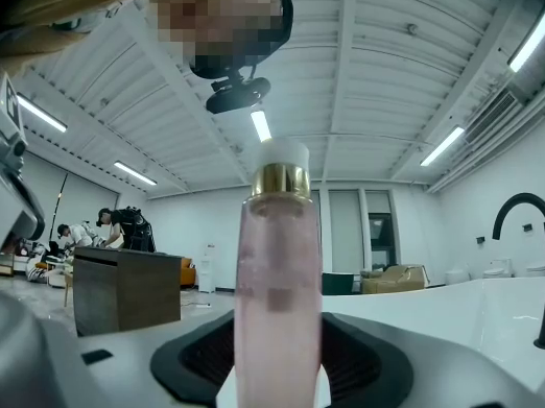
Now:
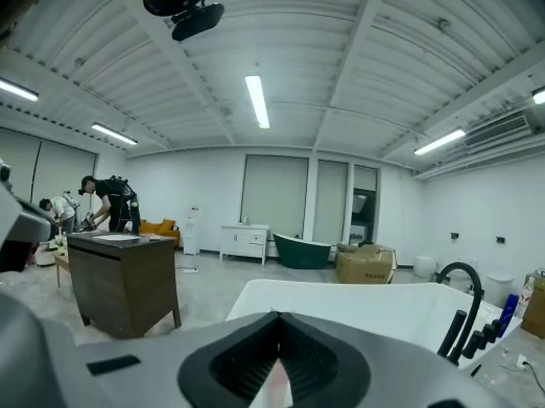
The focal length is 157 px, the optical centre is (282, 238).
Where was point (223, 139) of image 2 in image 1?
[237, 179]
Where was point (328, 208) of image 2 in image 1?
[345, 236]
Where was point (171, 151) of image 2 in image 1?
[189, 193]
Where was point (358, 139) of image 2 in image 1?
[364, 163]
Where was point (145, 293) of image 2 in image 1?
[141, 311]
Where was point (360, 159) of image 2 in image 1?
[369, 183]
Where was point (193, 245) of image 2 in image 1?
[209, 283]
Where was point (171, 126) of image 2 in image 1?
[188, 168]
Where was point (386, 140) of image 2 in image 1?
[391, 159]
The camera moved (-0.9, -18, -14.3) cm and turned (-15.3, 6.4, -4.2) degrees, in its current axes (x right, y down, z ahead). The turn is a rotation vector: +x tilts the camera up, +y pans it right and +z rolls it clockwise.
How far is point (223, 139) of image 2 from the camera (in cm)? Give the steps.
Same point in image 1: (237, 179)
Lens distortion: too large to triangulate
Estimated depth ~ 327.2 cm
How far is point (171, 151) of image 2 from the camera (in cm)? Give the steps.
Same point in image 1: (189, 193)
Lens distortion: too large to triangulate
Estimated depth ~ 351.5 cm
